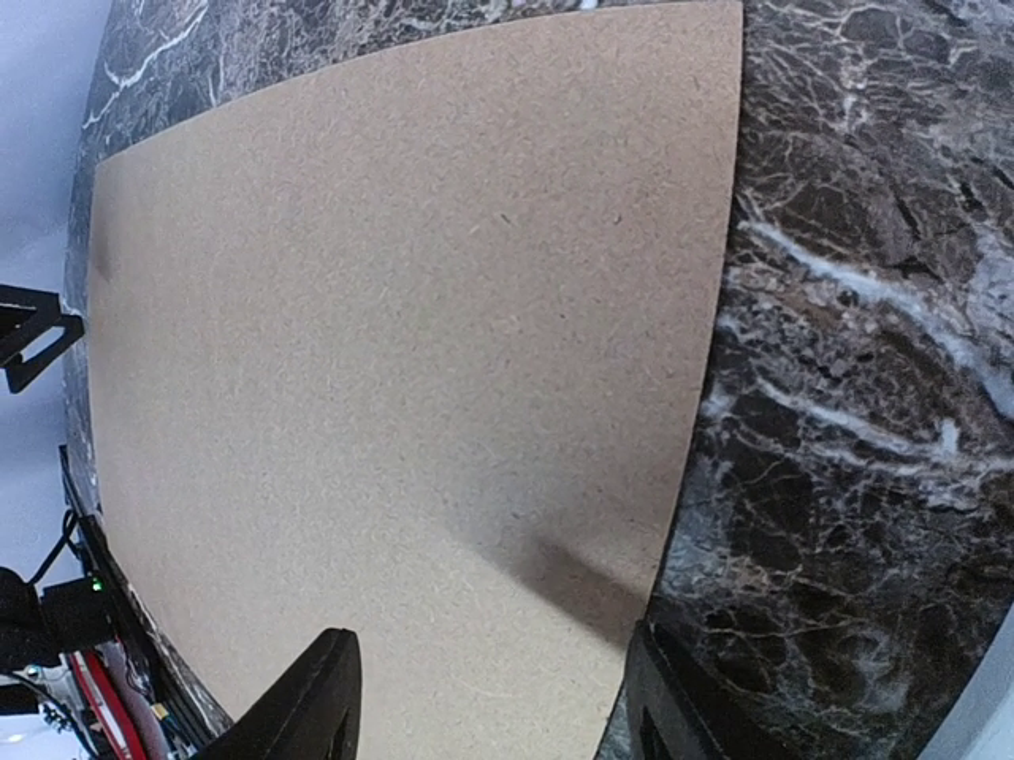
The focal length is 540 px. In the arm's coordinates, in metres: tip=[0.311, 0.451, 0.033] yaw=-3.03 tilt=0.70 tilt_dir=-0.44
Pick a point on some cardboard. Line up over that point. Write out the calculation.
Cardboard: pixel (406, 285)
Going straight down, the gripper lands at: (543, 617)
Gap right in the image ≈ -0.036 m
Gap up in the image ≈ 0.070 m
Image right, in the arm's axes = (cos(yaw), sin(yaw)) = (cos(-3.03), sin(-3.03)) = (-0.994, -0.111)
Image up, in the arm's axes = (-sin(yaw), cos(yaw)) = (0.111, -0.994)
Move = gap right * image right + gap up * image up = -0.036 * (-0.994, -0.111) + 0.070 * (0.111, -0.994) = (0.044, -0.066) m
Goal = tip + move = (0.311, 0.451) + (0.044, -0.066) = (0.355, 0.385) m
Length of the move = sqrt(0.044^2 + (-0.066)^2) = 0.079 m
Lined up to begin with (within 0.02 m)? 0.079 >= 0.02, so no
